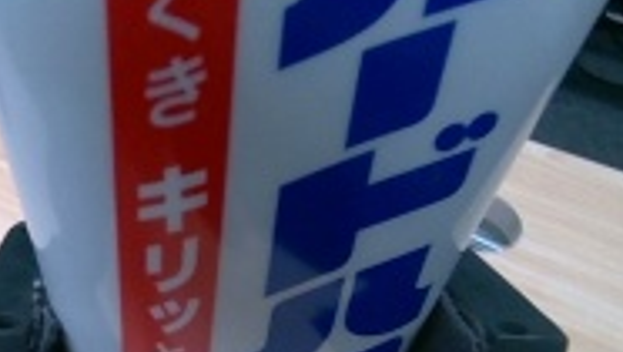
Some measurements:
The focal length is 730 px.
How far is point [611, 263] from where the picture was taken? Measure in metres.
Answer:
About 0.396 m
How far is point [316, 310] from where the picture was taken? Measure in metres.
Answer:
About 0.067 m
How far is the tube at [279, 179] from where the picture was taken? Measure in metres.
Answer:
About 0.054 m
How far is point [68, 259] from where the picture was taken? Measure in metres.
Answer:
About 0.059 m
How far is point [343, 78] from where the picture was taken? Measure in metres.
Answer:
About 0.050 m
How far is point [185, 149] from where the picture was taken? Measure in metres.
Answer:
About 0.050 m
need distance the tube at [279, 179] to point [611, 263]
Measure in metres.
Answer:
About 0.375 m
